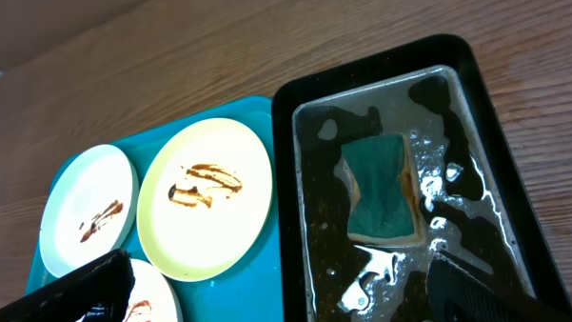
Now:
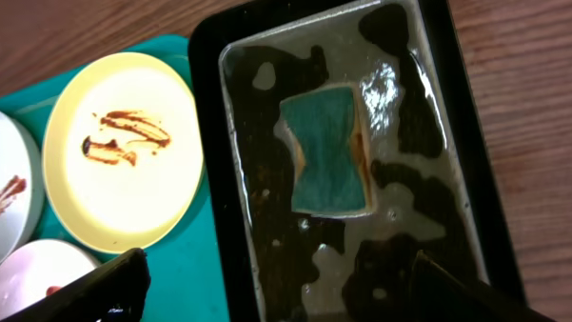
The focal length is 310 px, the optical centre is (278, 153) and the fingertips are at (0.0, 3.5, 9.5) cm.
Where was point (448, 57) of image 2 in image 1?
[484, 113]
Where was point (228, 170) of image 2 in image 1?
[293, 201]
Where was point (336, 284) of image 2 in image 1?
[385, 312]
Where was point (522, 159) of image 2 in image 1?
[566, 203]
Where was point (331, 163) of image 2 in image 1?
[383, 194]
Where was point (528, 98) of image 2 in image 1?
[565, 150]
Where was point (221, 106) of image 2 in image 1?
[291, 150]
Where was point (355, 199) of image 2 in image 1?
[404, 225]
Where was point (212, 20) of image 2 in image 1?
[292, 84]
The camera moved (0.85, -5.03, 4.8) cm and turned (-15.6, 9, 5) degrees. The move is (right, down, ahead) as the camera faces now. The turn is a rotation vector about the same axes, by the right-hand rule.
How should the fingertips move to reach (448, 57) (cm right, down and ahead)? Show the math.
In image 1: (484, 113)
Lens distortion: small
Corrected for the turn = (484, 113) rotated by (15.6, -9, -5) degrees = (425, 13)
Shift in y = 13 - 57 = -44 px
Pixels from centre = 13 - 153 = -140 px
Depth = (focal length · move down - pixels from centre · move ahead) / shift = (310 · (-5.03) - (-140) · 4.8) / (-44) = (-1559.3 - (-672)) / (-44) = -887.3 / (-44) = 20.2 cm
Right of the camera = (x - centre x) · depth / focal length = (448 - 278) · 20.2 / 310 = 11.1 cm
Down from the camera = (y - centre y) · depth / focal length = (57 - 153) · 20.2 / 310 = -6.3 cm
From the fingertips = (right, down, depth) - fingertips = (11.1, -6.3, 20.2) - (0.0, 3.5, 9.5) = (11.1, -9.8, 10.7) cm
Between the fingers? no
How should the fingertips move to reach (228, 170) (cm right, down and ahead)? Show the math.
In image 1: (293, 201)
Lens distortion: small
Corrected for the turn = (293, 201) rotated by (15.6, -9, -5) degrees = (244, 117)
Shift in y = 117 - 170 = -53 px
Pixels from centre = 117 - 153 = -36 px
Depth = (focal length · move down - pixels from centre · move ahead) / shift = (310 · (-5.03) - (-36) · 4.8) / (-53) = (-1559.3 - (-172.8)) / (-53) = -1386.5 / (-53) = 26.2 cm
Right of the camera = (x - centre x) · depth / focal length = (228 - 278) · 26.2 / 310 = -4.2 cm
Down from the camera = (y - centre y) · depth / focal length = (170 - 153) · 26.2 / 310 = 1.4 cm
From the fingertips = (right, down, depth) - fingertips = (-4.2, 1.4, 26.2) - (0.0, 3.5, 9.5) = (-4.2, -2.1, 16.7) cm
Between the fingers? no
